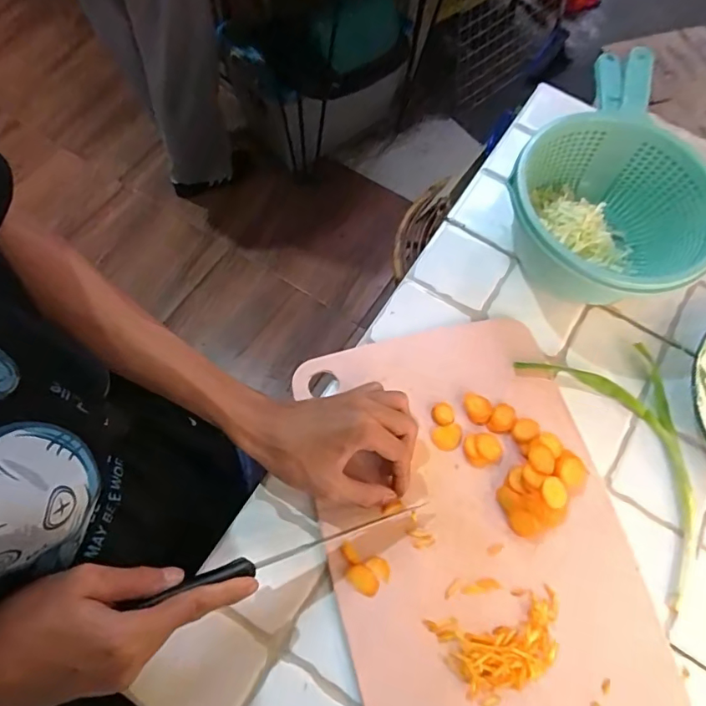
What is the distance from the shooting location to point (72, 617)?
10.43 inches

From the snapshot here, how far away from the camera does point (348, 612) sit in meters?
0.37

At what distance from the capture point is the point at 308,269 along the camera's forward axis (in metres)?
1.60

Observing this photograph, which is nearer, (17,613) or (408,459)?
(17,613)

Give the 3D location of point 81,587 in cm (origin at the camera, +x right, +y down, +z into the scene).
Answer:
(-15.8, 13.7, 27.7)

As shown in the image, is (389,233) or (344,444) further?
(389,233)

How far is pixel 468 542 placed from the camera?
1.282ft

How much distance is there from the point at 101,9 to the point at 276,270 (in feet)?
2.54

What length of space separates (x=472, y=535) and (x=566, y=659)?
108 mm

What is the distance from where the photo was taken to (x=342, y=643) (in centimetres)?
36.5

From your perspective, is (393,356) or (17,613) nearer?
(17,613)

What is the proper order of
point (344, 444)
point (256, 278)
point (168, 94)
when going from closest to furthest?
point (344, 444) < point (168, 94) < point (256, 278)

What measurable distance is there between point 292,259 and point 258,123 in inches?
23.28

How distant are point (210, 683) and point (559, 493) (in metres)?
0.30

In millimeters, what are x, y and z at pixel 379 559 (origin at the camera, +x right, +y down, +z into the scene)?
(21, 162, 380)

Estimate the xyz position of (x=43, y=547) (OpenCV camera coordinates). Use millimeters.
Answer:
(-177, 111, 272)

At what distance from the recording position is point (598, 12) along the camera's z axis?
2.12 metres

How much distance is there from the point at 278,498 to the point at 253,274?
4.208 feet

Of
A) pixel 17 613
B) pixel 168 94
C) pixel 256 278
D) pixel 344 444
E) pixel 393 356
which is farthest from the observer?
pixel 256 278

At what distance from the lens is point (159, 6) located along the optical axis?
1.07 metres

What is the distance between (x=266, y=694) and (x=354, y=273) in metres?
1.36

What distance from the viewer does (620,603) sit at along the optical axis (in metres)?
0.38

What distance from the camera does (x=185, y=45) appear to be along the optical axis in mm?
1164
